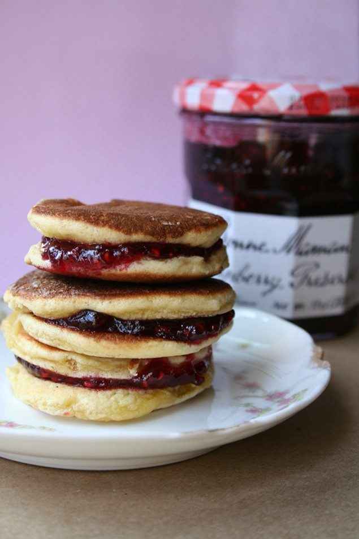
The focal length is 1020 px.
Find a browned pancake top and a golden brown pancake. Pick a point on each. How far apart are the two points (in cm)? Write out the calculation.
Browned pancake top: at (104, 288), depth ~ 33.3 cm
Golden brown pancake: at (121, 314), depth ~ 32.8 cm
Gap across the image ~ 1.0 cm
Depth gap = 33.3 - 32.8 = 0.5 cm
Straight-line distance = sqrt(gap across the image**2 + depth gap**2) = sqrt(1.0**2 + 0.5**2) = 1.1 cm
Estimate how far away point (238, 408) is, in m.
0.353
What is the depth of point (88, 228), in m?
0.326
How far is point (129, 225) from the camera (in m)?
0.328
